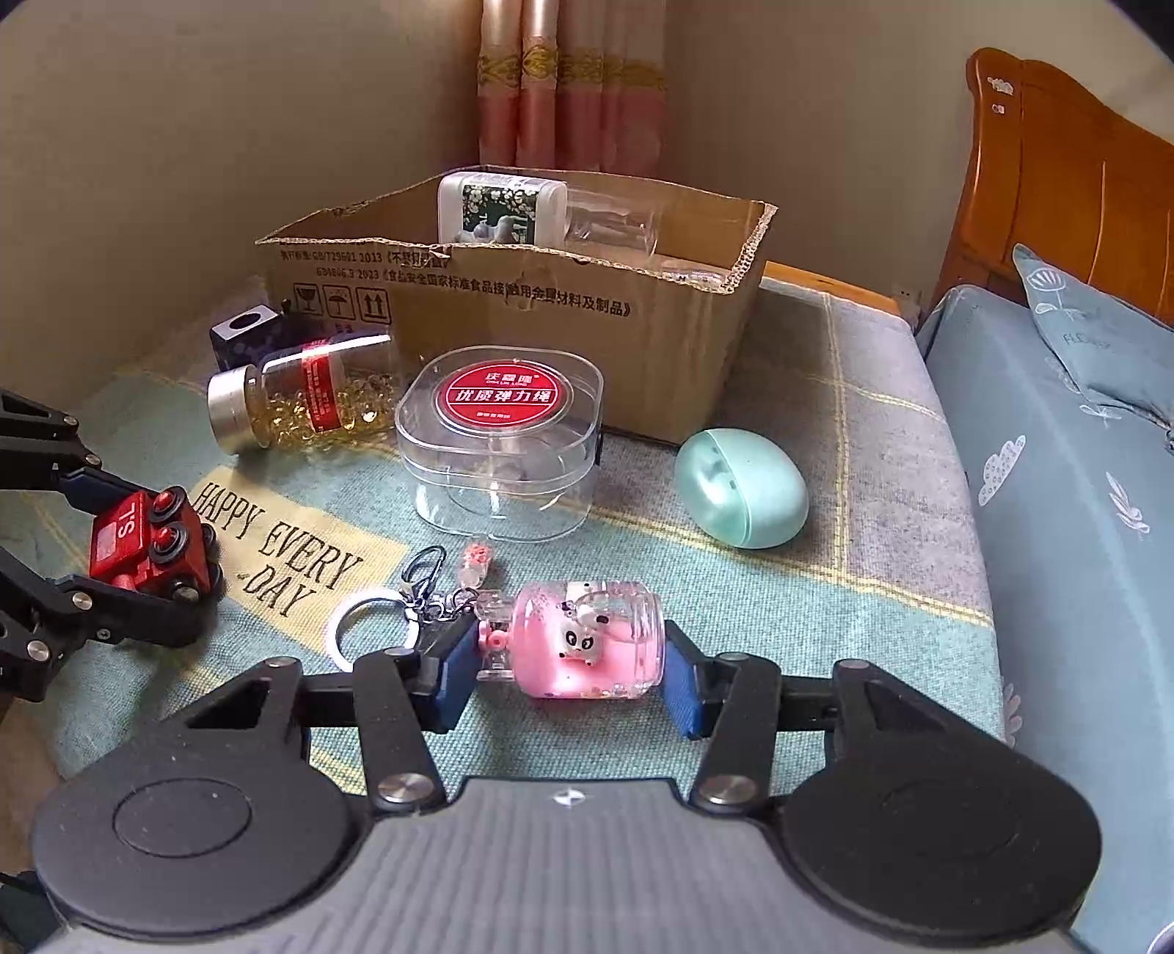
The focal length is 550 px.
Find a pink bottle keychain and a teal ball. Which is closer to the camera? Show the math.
Pink bottle keychain: at (572, 637), depth ≈ 12.9 cm
Teal ball: at (735, 481), depth ≈ 19.2 cm
Comparison: 12.9 < 19.2
Closer to the camera: pink bottle keychain
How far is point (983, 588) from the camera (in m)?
0.183
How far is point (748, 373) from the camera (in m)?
0.294
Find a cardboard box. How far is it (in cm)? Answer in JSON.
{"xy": [368, 263], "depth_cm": 22.7}
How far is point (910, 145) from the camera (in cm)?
88.5
